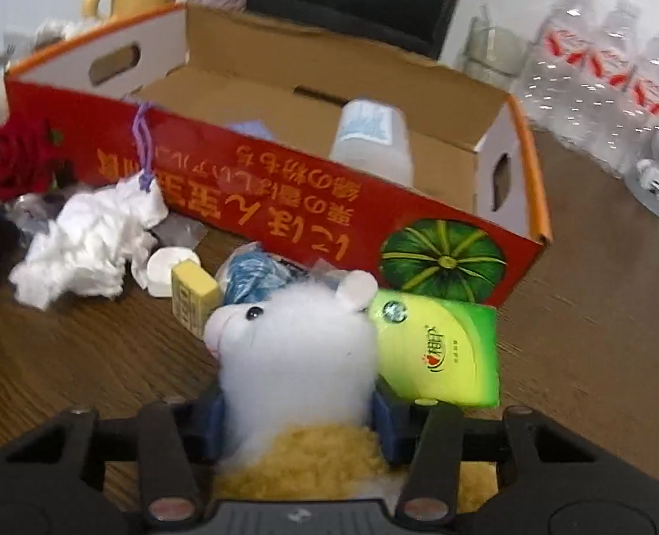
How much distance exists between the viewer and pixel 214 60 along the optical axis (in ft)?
1.30

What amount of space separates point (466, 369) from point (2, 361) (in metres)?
0.21

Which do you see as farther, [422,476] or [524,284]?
[524,284]

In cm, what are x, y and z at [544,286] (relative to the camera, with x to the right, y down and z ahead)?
(15.0, 1.2, 27.5)

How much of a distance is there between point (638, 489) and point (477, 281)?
154 mm

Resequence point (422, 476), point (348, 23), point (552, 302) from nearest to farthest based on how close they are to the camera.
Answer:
point (422, 476)
point (552, 302)
point (348, 23)

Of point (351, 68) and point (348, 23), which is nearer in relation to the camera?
point (351, 68)

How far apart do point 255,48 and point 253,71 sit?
0.082 ft

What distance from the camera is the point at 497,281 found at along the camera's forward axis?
197 mm

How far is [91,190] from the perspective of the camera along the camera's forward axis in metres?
0.24

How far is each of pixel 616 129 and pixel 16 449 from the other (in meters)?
0.63

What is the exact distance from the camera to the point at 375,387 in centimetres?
12.1

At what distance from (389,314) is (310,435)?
0.09 meters

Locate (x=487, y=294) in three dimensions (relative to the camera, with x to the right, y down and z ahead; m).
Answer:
(0.078, 0.013, 0.203)

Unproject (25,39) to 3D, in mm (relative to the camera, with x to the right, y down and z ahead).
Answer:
(-840, -655, 864)

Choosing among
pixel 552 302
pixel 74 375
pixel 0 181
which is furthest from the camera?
pixel 552 302

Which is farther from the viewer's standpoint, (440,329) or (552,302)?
(552,302)

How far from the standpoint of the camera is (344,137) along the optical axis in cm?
21.3

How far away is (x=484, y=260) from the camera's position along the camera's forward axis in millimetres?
191

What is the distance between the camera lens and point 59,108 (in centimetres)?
20.4

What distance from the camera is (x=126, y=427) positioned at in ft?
0.27

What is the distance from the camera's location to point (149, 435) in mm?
75

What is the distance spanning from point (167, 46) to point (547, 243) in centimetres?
37.4
